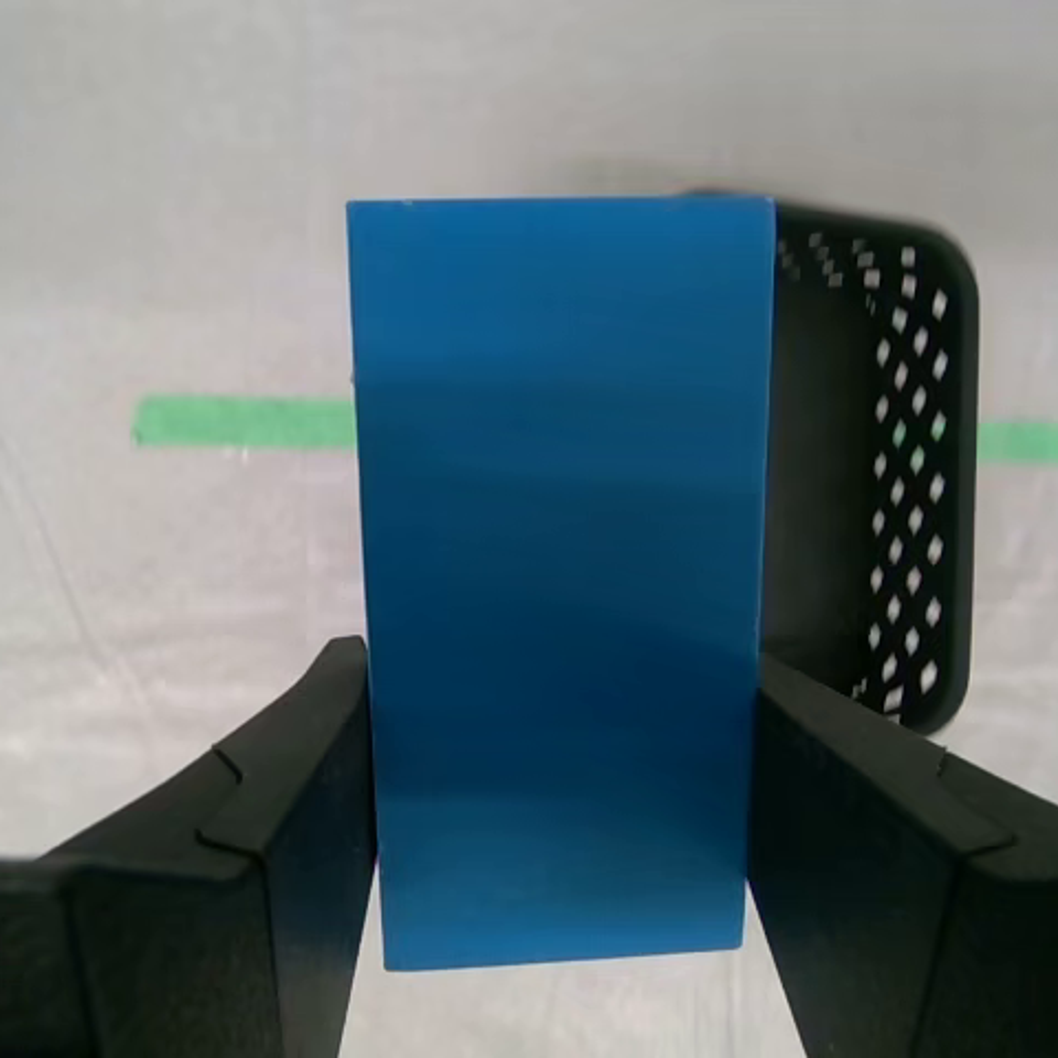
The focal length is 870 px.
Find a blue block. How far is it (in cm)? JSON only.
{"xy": [563, 358], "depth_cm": 8.1}
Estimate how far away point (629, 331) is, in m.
0.080
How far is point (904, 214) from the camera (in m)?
0.383
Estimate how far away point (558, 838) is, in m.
0.090
